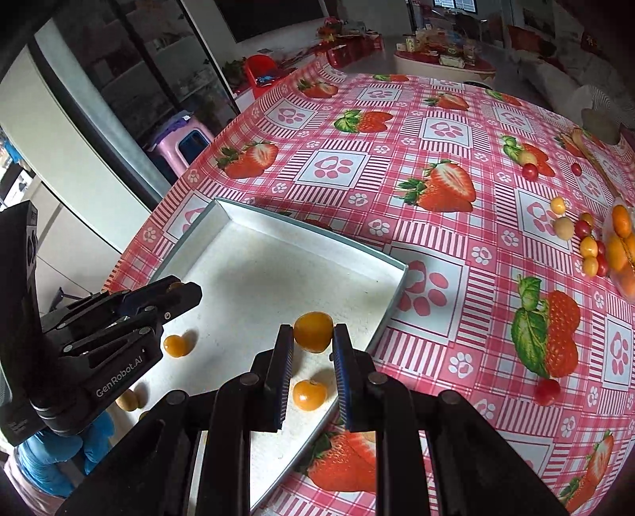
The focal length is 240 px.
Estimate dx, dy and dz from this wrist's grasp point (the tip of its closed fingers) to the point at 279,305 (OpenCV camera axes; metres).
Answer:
(-0.027, -0.009, 0.066)

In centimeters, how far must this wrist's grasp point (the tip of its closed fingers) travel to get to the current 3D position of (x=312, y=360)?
4.7

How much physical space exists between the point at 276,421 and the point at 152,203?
4.454 feet

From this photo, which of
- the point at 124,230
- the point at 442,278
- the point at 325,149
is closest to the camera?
the point at 442,278

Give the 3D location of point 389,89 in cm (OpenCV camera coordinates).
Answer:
(15.2, -35.4, 35.9)

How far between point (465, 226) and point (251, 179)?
26.1cm

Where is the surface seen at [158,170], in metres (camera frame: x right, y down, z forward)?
(-0.790, -0.522, 1.010)

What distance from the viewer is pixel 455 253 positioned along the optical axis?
0.590ft

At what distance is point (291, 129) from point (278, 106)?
0.217ft

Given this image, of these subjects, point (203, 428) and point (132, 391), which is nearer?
point (203, 428)

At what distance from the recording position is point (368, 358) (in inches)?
3.71

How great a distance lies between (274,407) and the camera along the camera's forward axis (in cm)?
7.0

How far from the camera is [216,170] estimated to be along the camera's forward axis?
297mm

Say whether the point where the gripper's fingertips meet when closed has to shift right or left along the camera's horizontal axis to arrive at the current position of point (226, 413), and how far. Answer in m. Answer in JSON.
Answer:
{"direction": "left", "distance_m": 0.026}

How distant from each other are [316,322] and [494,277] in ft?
0.504

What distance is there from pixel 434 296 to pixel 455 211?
0.092 m

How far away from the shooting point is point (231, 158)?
12.17 inches

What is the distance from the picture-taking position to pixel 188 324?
0.211 metres

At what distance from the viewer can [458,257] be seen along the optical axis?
177 millimetres

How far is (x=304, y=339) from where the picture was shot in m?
0.118

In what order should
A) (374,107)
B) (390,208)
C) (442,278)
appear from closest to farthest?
(442,278), (390,208), (374,107)

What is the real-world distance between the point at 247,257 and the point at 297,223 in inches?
2.66

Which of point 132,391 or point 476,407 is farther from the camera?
point 132,391

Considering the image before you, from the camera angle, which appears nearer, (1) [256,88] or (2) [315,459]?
(2) [315,459]

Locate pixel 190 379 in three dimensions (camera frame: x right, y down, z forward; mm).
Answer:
(-107, 95, 181)

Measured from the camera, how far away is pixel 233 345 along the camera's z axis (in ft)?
0.619

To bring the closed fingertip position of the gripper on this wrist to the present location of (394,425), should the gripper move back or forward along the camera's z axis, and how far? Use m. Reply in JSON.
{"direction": "back", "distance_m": 0.074}
